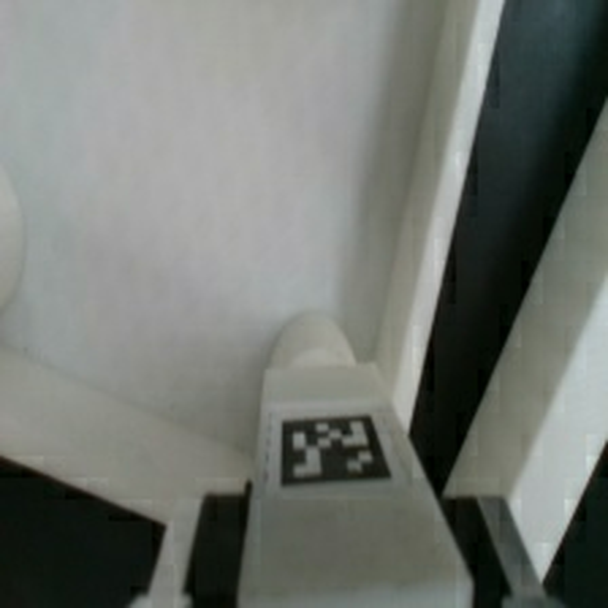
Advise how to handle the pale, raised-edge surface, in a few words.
Touch it gently to avoid scuffs.

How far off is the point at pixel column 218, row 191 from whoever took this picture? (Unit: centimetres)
13.9cm

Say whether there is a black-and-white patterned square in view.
Yes, there is.

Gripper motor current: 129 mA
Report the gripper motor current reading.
129 mA

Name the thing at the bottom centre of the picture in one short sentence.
It is a pale gripper finger with a square marker on it.

